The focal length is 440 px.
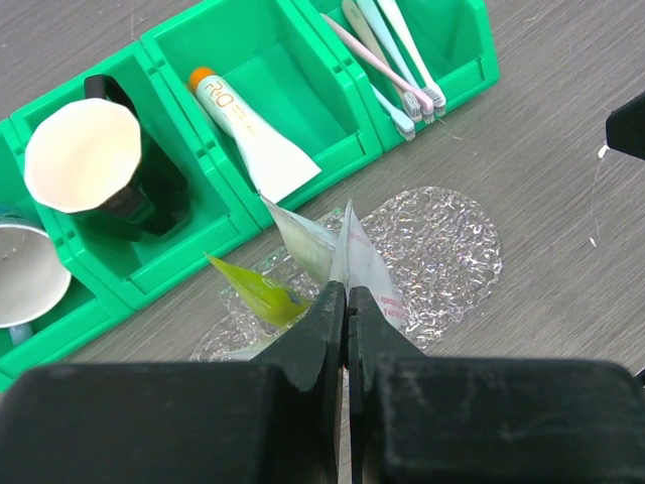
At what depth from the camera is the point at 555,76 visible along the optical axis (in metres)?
0.387

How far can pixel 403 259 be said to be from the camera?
0.363m

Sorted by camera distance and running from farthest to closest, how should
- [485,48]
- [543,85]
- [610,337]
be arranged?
[543,85] → [485,48] → [610,337]

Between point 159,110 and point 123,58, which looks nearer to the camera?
point 123,58

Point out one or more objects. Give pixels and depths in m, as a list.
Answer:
- black mug [107, 162]: 0.300 m
- orange-capped tube [248, 132]: 0.359 m

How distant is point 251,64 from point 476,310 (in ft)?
1.029

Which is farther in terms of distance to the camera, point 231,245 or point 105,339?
point 105,339

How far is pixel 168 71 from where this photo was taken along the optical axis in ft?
1.152

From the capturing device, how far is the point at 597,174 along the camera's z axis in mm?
358

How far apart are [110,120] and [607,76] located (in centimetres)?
41.8

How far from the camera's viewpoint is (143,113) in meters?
0.402

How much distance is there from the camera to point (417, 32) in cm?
41.4

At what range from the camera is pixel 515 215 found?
1.183 feet

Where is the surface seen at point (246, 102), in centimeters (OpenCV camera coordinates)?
(-6.5, -12.1, 38.3)

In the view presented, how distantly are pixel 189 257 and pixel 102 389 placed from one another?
0.332m

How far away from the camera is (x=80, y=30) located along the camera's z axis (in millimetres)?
477

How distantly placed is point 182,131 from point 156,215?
0.066 meters

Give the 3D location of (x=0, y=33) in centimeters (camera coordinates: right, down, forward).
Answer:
(-34.6, -22.5, 49.1)
